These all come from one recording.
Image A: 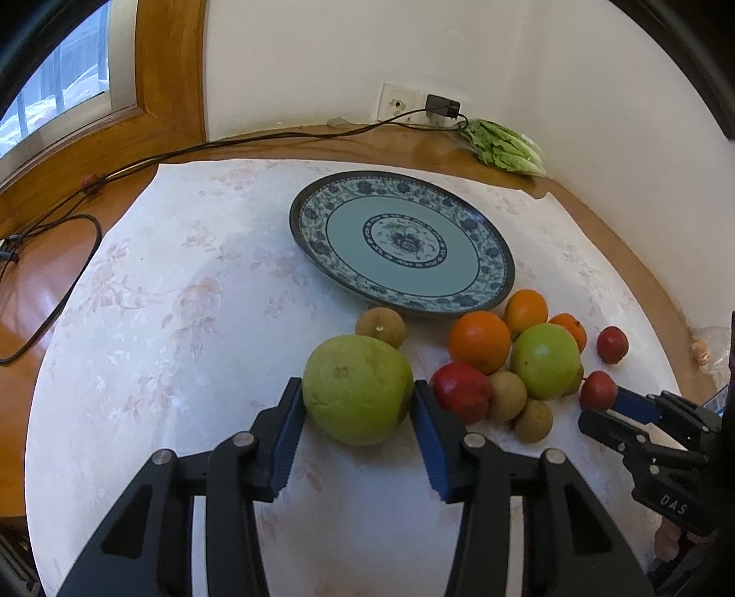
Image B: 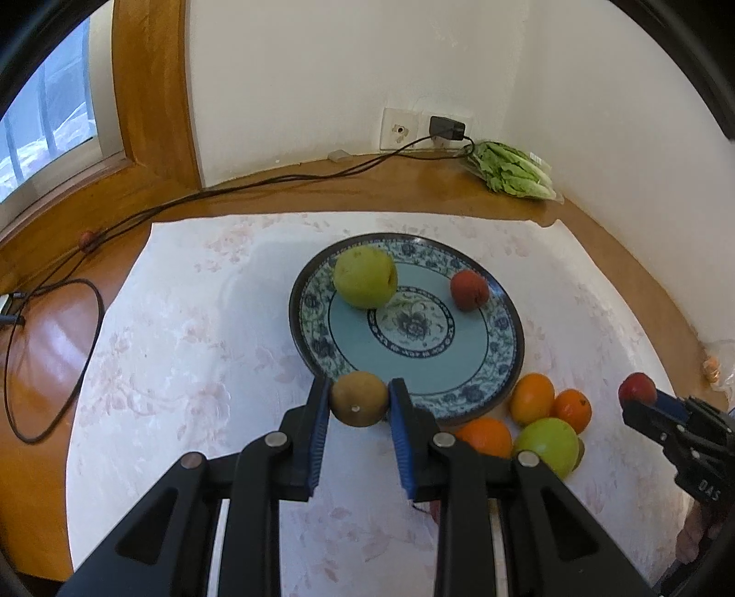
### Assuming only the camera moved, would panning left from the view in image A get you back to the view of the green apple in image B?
no

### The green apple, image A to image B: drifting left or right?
left

